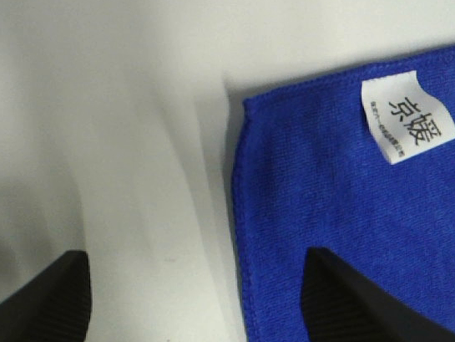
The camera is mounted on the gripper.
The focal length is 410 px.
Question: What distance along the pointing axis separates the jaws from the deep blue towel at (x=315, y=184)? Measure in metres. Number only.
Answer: 0.048

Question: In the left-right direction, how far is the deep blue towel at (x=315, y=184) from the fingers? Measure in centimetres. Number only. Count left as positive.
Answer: -4.8

